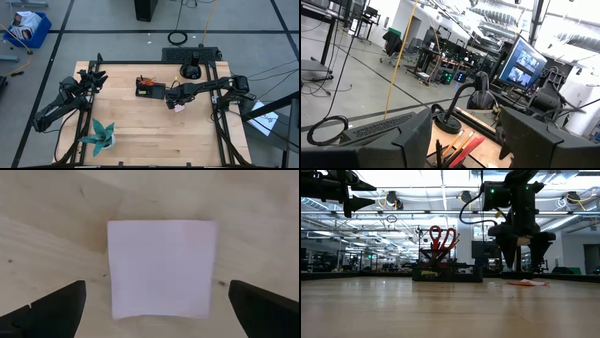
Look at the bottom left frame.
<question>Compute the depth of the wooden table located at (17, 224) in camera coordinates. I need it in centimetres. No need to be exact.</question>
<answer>Roughly 14 cm.</answer>
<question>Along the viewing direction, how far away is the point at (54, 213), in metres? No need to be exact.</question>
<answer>The point at (54, 213) sits about 0.14 m away.</answer>
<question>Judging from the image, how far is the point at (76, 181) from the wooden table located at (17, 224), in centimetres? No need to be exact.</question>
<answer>It's about 5 cm.</answer>
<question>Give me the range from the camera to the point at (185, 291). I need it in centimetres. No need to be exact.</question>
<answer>About 16 cm.</answer>
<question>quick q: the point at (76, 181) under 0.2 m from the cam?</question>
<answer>yep</answer>
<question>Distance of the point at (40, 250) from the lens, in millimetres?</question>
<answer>Somewhere near 142 mm.</answer>
